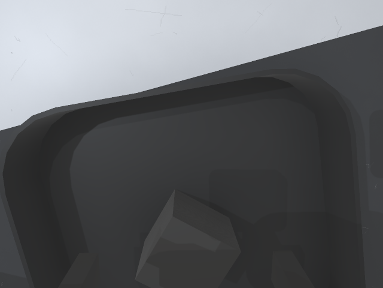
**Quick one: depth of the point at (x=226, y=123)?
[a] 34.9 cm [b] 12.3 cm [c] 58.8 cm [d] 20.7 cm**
d

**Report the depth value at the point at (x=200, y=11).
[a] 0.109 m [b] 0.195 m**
b

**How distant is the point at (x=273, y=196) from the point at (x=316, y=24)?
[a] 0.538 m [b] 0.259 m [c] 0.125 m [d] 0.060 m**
c

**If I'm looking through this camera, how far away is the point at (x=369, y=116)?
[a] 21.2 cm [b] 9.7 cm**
a

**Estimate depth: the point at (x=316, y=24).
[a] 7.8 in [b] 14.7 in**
a

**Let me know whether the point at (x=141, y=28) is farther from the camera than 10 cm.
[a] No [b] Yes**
b

